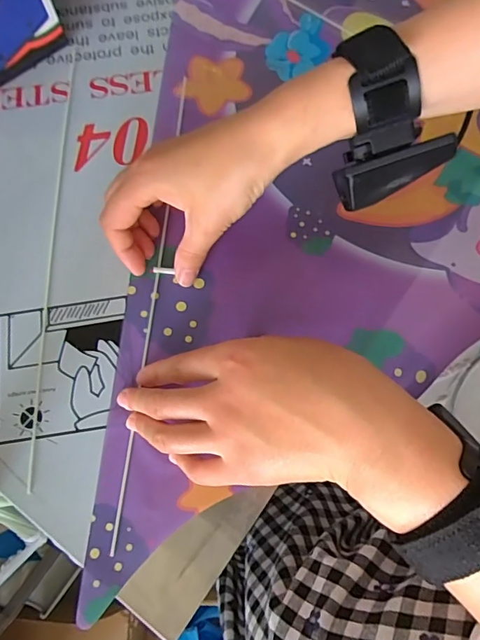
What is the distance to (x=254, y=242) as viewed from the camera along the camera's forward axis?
343 millimetres

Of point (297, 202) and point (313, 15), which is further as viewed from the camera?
point (313, 15)

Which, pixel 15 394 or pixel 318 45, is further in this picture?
pixel 318 45

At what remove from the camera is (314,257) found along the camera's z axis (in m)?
0.339

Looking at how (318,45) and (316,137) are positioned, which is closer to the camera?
(316,137)

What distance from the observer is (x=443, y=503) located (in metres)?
0.190

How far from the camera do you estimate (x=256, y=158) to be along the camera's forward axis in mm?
260

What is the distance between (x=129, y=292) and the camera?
1.082ft

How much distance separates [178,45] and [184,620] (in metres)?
0.439

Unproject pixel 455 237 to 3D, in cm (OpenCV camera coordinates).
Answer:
(16.0, -6.1, 34.0)

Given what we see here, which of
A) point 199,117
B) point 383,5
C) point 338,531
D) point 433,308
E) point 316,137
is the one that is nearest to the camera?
point 316,137

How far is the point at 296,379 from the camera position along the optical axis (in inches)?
8.94

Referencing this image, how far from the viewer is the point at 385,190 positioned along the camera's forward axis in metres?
0.283

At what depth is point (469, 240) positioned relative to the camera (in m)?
0.339

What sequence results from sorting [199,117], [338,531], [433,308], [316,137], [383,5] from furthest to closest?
[383,5] → [199,117] → [433,308] → [338,531] → [316,137]

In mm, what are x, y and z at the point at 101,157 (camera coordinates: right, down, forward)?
(-110, -129, 365)

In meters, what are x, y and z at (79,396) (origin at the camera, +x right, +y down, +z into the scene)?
(-0.107, 0.051, 0.306)

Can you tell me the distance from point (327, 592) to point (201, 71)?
394mm

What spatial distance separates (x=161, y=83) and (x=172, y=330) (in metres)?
0.222

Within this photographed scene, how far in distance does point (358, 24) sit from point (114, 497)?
431 millimetres

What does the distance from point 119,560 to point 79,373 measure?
120 mm

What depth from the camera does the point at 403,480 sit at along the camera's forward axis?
19.6 cm

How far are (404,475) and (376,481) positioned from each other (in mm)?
13
